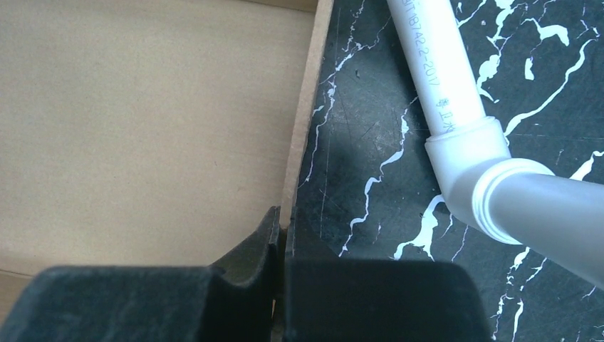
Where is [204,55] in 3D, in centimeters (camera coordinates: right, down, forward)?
(-5.5, -6.6, 17.2)

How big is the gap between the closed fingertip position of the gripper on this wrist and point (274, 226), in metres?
0.04

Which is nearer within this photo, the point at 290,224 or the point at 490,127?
the point at 290,224

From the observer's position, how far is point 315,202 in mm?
176

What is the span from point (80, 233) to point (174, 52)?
0.412ft

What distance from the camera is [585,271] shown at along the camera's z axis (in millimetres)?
77

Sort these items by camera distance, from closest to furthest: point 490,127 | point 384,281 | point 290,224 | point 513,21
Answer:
point 384,281
point 290,224
point 490,127
point 513,21

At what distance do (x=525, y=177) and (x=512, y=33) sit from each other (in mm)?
92

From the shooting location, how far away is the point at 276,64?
16.9 centimetres

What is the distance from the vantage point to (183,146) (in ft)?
0.59

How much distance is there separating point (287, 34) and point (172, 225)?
0.13m

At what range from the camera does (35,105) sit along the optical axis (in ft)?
0.60

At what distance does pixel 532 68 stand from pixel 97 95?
240mm

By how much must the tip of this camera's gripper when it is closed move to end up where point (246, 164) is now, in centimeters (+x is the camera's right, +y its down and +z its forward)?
(-2.4, -2.3, 2.8)

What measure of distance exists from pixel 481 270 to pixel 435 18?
133 mm

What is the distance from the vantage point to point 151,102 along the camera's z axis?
0.581ft

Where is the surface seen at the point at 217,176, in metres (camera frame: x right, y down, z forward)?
(-0.049, 0.001, 0.180)

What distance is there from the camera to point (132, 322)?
0.03 metres

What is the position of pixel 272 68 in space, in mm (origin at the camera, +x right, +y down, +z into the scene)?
(-17, -58, 170)

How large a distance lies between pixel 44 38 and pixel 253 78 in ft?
0.42

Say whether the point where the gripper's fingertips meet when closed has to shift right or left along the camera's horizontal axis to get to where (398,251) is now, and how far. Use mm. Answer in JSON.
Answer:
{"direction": "right", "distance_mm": 62}

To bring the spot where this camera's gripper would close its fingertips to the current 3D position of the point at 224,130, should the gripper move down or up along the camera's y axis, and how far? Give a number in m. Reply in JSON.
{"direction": "up", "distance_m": 0.042}

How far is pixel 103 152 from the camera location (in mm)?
183

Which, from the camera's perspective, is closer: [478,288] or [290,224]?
[290,224]

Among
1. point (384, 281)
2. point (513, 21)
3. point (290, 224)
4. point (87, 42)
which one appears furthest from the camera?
point (87, 42)

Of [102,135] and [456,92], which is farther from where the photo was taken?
[102,135]

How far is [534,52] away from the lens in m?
0.16
